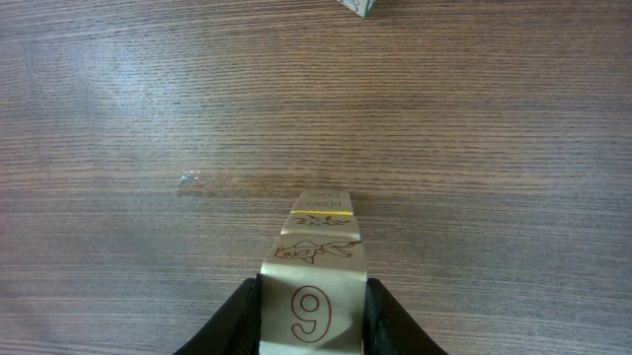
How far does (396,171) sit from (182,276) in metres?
0.166

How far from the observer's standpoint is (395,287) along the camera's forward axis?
216 millimetres

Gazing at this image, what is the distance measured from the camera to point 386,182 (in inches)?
8.14

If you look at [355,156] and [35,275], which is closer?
[355,156]

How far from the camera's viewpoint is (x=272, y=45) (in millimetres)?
200

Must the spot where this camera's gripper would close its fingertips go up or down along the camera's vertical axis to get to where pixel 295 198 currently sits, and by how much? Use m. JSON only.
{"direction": "up", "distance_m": 0.020}

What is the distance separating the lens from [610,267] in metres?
0.203

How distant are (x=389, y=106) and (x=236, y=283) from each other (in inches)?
6.24

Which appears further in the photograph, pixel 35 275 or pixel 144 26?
pixel 35 275

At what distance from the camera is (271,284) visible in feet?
0.294

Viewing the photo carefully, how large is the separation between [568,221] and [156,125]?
0.899ft

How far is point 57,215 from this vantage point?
0.228m

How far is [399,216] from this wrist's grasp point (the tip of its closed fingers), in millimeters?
128

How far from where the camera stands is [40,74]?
0.214 m

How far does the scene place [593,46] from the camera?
18.6cm

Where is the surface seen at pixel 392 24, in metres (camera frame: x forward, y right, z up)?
(0.193, 0.048, 0.092)

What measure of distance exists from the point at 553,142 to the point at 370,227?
0.124 m

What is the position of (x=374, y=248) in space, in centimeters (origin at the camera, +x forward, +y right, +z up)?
(21.3, 4.1, -4.8)

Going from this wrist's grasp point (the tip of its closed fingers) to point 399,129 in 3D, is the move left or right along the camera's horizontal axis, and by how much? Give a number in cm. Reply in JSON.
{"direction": "right", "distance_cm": 5.5}

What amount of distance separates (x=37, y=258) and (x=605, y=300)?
0.395 metres

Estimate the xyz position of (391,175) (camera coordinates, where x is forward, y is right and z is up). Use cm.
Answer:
(20.6, 5.0, 0.1)

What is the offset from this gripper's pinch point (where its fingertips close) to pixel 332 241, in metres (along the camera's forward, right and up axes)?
(0.015, 0.007, 0.013)

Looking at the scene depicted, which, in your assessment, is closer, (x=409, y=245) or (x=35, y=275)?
(x=409, y=245)

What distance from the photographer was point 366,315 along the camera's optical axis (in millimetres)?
85

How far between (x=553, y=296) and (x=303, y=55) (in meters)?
0.225
